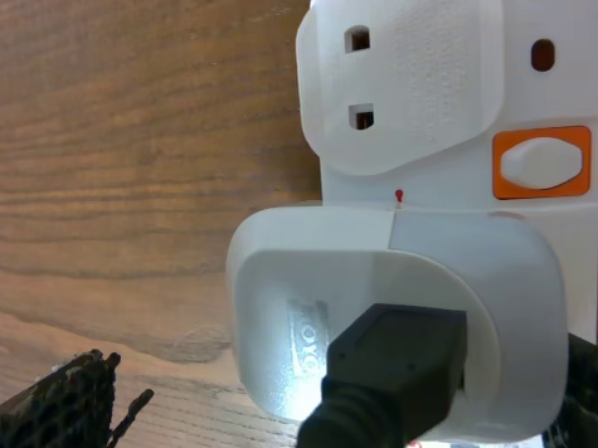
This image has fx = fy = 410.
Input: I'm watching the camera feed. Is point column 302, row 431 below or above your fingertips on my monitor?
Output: below
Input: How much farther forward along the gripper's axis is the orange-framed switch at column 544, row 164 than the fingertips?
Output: 0.018 metres
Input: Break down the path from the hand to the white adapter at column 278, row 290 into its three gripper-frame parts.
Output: left by 0.004 metres, up by 0.024 metres and back by 0.000 metres
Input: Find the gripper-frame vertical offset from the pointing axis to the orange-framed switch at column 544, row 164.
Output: up by 0.045 metres
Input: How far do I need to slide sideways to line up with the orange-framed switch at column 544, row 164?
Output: right by 0.055 metres
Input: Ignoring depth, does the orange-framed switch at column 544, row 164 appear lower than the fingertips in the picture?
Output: no
